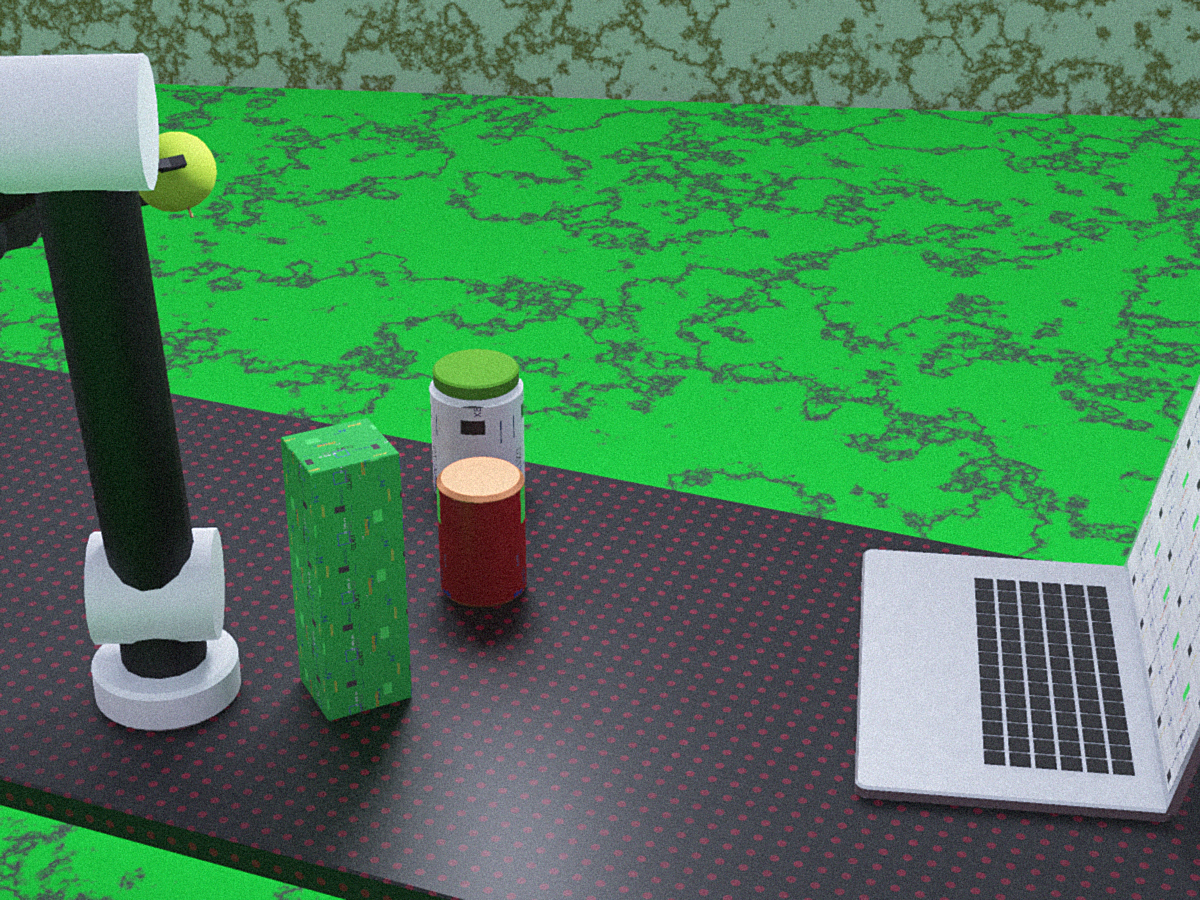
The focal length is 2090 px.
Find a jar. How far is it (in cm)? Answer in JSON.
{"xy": [476, 409], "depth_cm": 186.1}
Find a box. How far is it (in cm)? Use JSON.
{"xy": [348, 566], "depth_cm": 157.7}
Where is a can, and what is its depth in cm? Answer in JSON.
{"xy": [482, 531], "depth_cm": 173.5}
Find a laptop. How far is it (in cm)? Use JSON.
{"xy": [1040, 670], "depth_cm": 167.2}
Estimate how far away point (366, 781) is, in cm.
156.6
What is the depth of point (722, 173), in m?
4.56
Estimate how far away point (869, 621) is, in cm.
173.6
